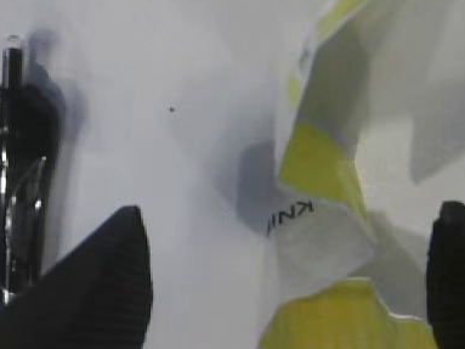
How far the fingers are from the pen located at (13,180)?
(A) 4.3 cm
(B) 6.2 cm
B
